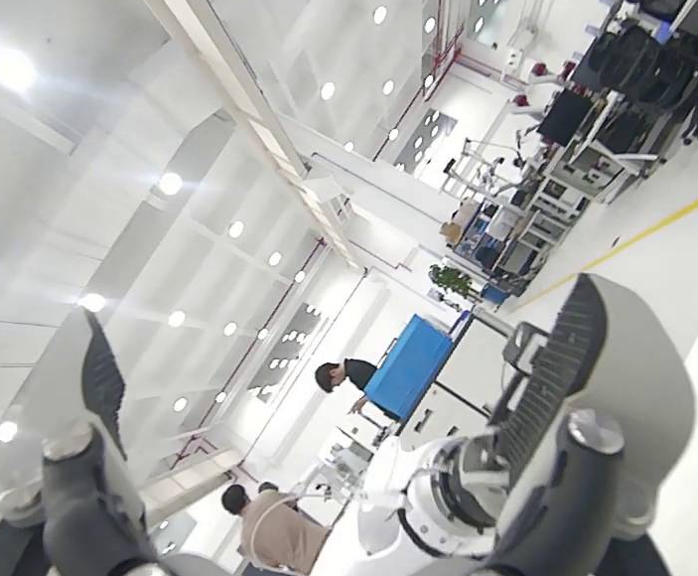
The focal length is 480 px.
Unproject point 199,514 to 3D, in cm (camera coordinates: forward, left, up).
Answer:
(601.9, 190.4, -299.2)

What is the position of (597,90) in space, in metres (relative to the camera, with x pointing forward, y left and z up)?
(4.312, -2.222, 1.741)

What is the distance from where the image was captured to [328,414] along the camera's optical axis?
615.5 cm

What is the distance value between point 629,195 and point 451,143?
2.248 metres

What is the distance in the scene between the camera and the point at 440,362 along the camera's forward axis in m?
2.264

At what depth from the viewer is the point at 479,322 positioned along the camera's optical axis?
2.294m

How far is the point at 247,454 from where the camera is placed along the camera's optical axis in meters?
6.223

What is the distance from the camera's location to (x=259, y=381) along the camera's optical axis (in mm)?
6395

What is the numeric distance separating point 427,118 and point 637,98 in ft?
9.210

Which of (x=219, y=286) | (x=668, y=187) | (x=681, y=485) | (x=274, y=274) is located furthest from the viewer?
(x=274, y=274)

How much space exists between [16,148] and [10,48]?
22.74 inches

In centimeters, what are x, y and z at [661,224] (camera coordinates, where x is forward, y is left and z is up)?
(355.3, -227.1, 45.2)

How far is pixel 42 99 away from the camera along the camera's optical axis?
2604 millimetres

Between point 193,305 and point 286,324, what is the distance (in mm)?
1752

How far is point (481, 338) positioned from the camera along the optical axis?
2.281 meters

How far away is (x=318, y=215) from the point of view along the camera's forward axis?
5964 mm

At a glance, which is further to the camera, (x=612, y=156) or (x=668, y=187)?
(x=612, y=156)

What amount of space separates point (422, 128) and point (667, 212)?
344.4 cm

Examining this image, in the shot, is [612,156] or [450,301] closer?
[612,156]

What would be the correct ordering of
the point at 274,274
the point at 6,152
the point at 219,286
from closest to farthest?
the point at 6,152, the point at 219,286, the point at 274,274

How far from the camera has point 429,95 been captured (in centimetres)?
639.9

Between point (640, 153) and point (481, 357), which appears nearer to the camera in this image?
point (481, 357)

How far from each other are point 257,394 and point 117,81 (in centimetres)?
443.2
